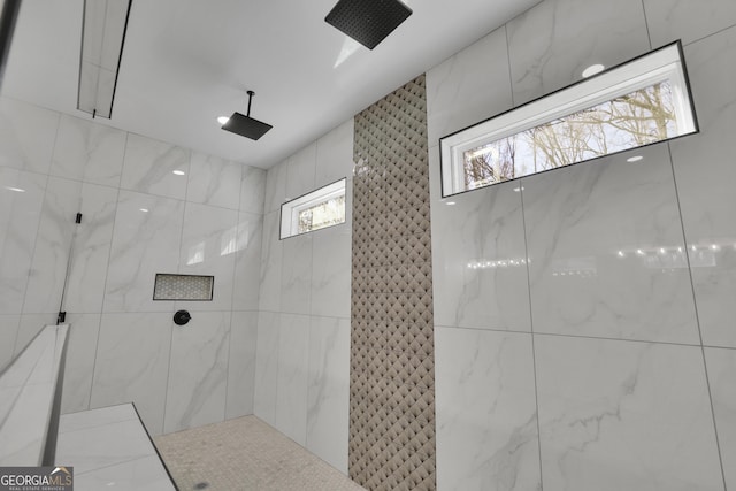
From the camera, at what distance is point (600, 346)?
4.80ft

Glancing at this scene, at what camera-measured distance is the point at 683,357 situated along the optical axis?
1.28 meters

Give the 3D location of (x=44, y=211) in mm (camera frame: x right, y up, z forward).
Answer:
(-2558, 273, 2725)

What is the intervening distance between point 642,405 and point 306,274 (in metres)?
2.53

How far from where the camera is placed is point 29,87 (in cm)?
254

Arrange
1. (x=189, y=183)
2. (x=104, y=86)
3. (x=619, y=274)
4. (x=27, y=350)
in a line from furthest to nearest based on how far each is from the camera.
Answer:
1. (x=189, y=183)
2. (x=104, y=86)
3. (x=619, y=274)
4. (x=27, y=350)

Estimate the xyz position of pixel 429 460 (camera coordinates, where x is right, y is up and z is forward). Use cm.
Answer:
(36, -125, 200)

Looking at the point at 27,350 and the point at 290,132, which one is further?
the point at 290,132

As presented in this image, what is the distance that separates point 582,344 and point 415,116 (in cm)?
171

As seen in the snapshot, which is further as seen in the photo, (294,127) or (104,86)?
(294,127)

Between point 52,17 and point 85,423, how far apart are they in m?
2.17

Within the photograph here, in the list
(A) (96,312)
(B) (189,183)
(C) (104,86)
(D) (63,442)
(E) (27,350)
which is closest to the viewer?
(E) (27,350)

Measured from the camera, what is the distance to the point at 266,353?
367 cm

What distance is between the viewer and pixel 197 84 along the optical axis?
2525mm

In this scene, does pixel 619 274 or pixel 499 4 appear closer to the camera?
pixel 619 274

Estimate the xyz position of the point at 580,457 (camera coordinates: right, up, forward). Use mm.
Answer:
(902, -900, 1466)

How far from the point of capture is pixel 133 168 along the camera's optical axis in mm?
3246

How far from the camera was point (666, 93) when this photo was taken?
4.85 ft

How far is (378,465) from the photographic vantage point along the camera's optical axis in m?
2.29

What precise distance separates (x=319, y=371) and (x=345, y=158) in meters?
1.85

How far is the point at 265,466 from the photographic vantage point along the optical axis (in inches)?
105

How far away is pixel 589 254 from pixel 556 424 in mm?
777

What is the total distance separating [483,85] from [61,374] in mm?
2233
